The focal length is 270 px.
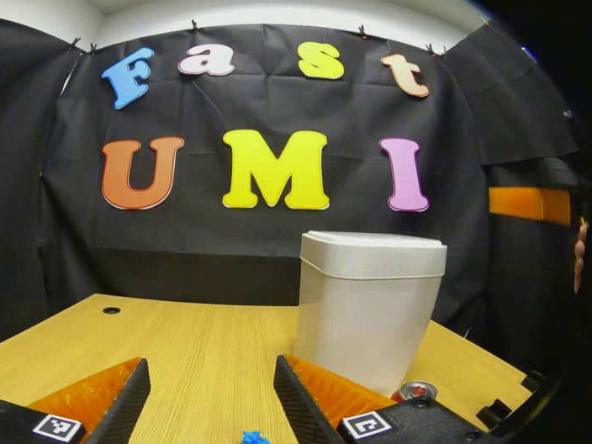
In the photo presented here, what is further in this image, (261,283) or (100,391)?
(261,283)

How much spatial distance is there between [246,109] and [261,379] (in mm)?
900

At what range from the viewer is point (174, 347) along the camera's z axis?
1.463 ft

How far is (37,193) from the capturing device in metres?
0.591

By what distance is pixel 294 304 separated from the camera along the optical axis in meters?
0.814

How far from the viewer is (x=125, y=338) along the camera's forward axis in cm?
43.5

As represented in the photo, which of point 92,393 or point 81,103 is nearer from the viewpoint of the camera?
point 92,393

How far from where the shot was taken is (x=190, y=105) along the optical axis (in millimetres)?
825

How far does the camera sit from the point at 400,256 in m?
0.309

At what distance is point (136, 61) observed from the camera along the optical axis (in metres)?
0.769

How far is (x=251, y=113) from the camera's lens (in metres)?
0.864

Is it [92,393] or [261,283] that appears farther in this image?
[261,283]

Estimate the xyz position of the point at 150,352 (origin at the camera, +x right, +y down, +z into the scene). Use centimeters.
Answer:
(-26.7, 29.0, 40.6)

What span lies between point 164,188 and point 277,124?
0.453 metres

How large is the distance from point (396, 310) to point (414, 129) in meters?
0.871

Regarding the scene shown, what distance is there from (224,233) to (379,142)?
656 mm

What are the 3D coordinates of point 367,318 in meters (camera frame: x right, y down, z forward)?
(0.097, 0.130, 0.311)

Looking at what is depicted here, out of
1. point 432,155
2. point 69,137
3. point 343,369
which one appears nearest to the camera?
point 343,369

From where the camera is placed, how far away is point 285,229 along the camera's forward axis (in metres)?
0.828

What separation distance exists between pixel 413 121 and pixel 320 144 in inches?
16.66

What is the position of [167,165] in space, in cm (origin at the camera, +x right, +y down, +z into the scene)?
(-39.9, -21.9, 77.9)

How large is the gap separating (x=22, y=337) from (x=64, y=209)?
53.0 cm

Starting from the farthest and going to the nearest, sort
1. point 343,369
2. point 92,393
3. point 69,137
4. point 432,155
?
point 432,155 > point 69,137 > point 343,369 > point 92,393
